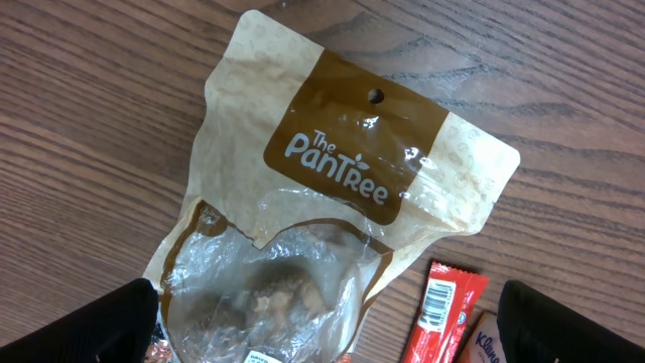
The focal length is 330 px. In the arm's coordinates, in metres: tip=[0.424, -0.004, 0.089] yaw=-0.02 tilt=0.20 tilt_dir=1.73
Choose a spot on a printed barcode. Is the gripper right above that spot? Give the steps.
Printed barcode: pixel (439, 291)
Going straight down, the gripper lands at: (326, 216)
Error right in the image ≈ 0.066 m
Error up in the image ≈ -0.053 m
Image right, in the arm's axes = (cos(yaw), sin(yaw)) = (cos(-0.02), sin(-0.02)) = (1.000, -0.020)
Image up, in the arm's axes = (-sin(yaw), cos(yaw)) = (0.020, 1.000)
Move = error right · image right + error up · image up = 0.066 · (1.000, -0.020) + (-0.053) · (0.020, 1.000) = (0.065, -0.054) m
Goal = tip + move = (0.424, -0.004) + (0.065, -0.054) = (0.489, -0.058) m
Length of the move = √(0.065² + (-0.054)²) = 0.085 m
Lined up (within 0.02 m)? 0.085 ≥ 0.02, so no
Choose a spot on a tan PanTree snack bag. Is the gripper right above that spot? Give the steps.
Tan PanTree snack bag: pixel (344, 172)
Going straight down, the gripper lands at: (326, 216)
Error right in the image ≈ 0.009 m
Error up in the image ≈ 0.021 m
Image right, in the arm's axes = (cos(yaw), sin(yaw)) = (cos(-0.02), sin(-0.02)) = (1.000, -0.020)
Image up, in the arm's axes = (-sin(yaw), cos(yaw)) = (0.020, 1.000)
Move = error right · image right + error up · image up = 0.009 · (1.000, -0.020) + 0.021 · (0.020, 1.000) = (0.009, 0.021) m
Goal = tip + move = (0.424, -0.004) + (0.009, 0.021) = (0.433, 0.017) m
Length of the move = √(0.009² + 0.021²) = 0.023 m
Lined up (within 0.02 m)? 0.023 ≥ 0.02, so no
